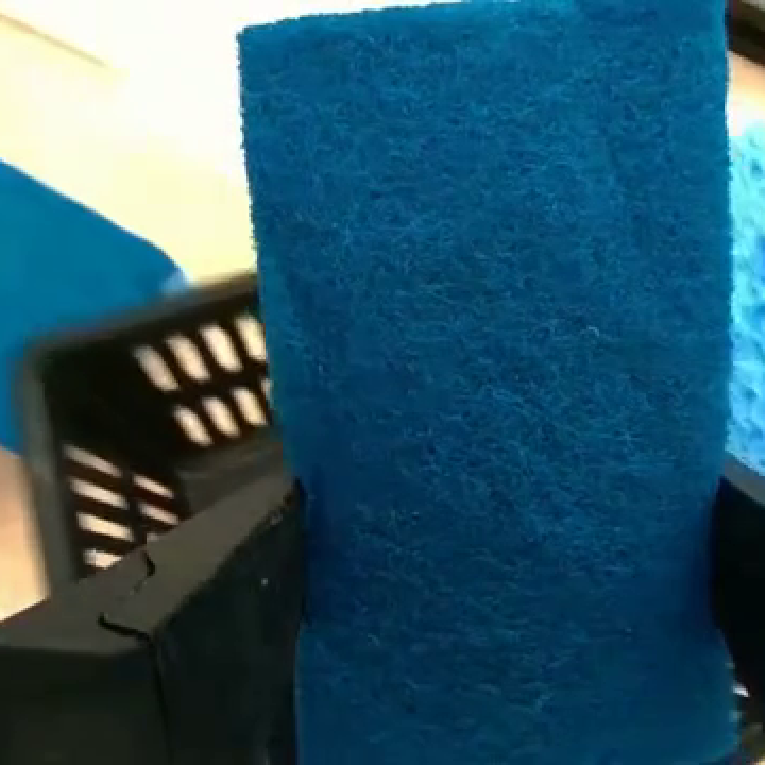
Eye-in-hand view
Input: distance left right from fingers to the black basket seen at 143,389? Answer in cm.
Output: 8 cm left
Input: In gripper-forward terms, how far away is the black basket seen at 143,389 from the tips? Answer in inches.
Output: 2 in
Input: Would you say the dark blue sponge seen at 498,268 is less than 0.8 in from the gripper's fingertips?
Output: No
